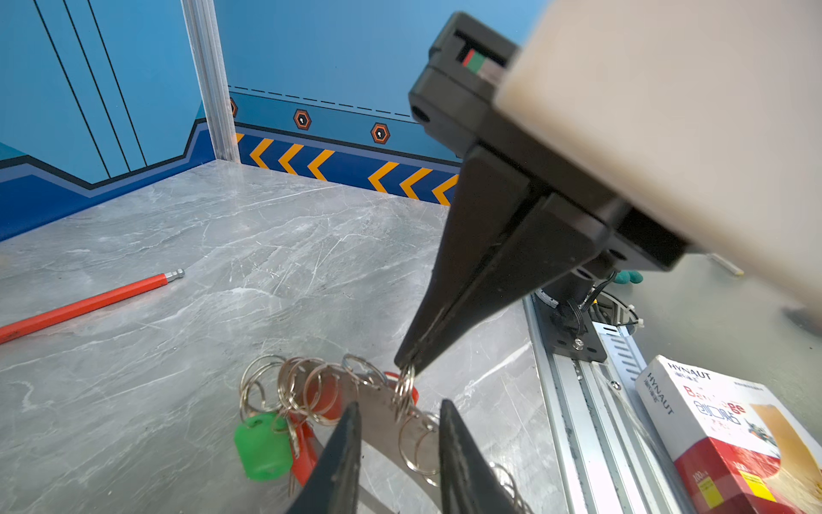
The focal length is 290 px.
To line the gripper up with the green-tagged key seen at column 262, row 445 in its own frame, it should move 2 inches to the left and 2 inches down.
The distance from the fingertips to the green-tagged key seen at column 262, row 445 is 3 inches.
